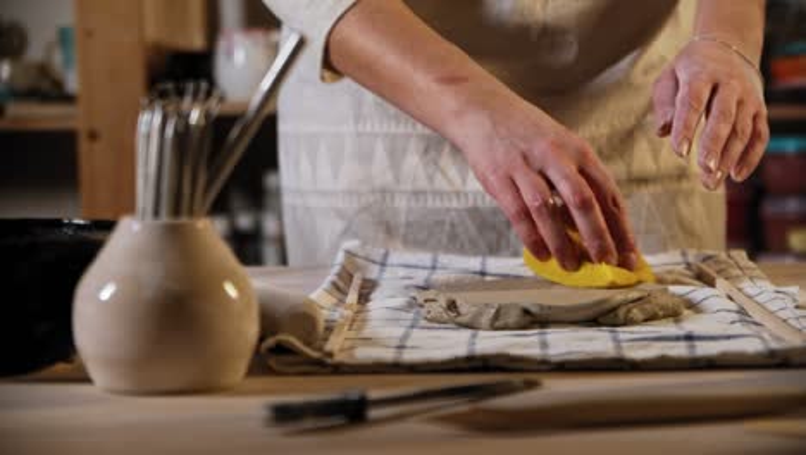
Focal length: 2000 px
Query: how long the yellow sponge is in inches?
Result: 3.5 inches
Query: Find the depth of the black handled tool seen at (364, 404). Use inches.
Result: 40.4 inches
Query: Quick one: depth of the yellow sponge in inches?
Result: 54.0 inches
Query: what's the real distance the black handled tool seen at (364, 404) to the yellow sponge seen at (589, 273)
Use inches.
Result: 15.0 inches
